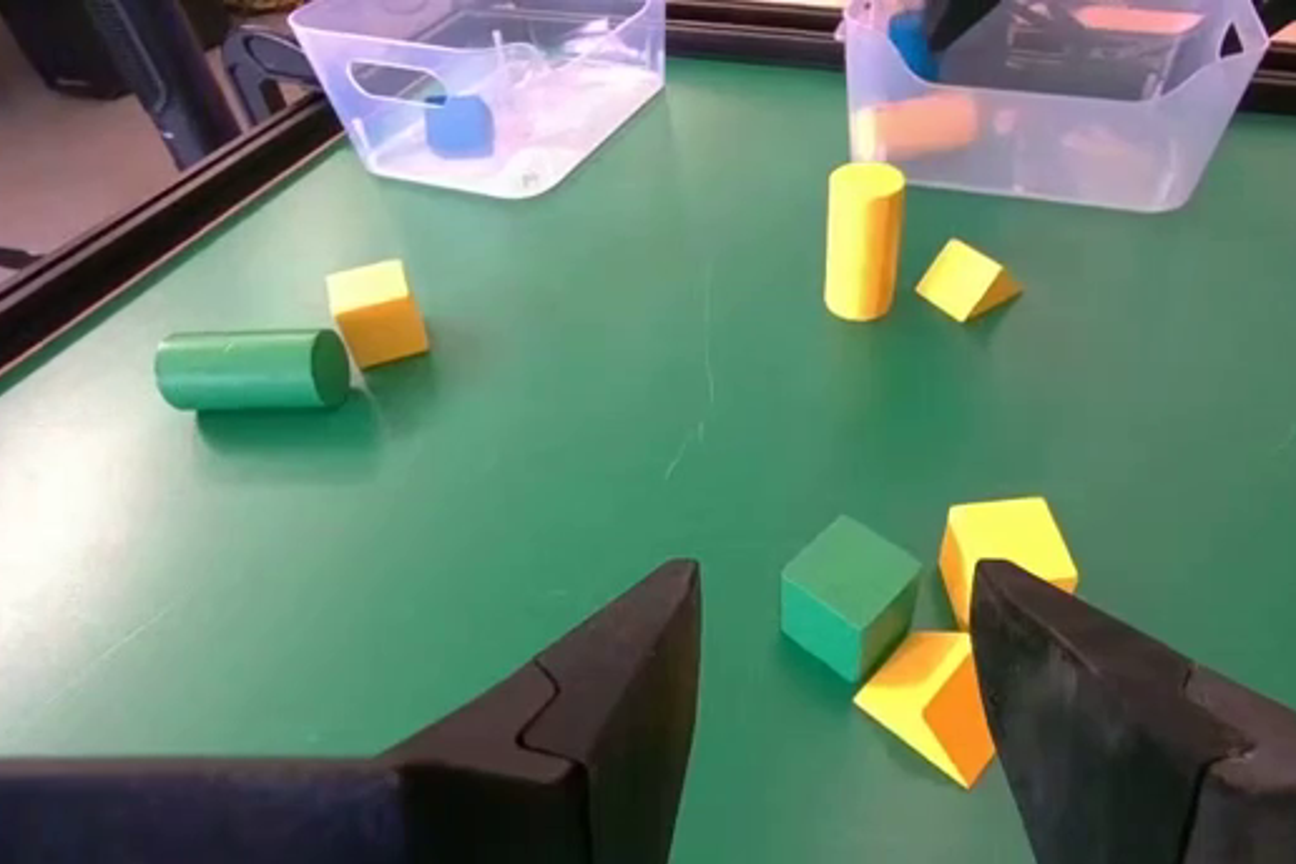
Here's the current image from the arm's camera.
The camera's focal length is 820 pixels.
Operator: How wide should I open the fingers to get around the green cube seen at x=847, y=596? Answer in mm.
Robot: About 39 millimetres
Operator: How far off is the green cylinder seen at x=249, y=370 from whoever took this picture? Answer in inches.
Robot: About 12.3 inches
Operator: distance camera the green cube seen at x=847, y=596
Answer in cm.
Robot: About 22.5 centimetres
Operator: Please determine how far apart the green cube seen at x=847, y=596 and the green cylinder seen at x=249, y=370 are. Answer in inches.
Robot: About 9.8 inches
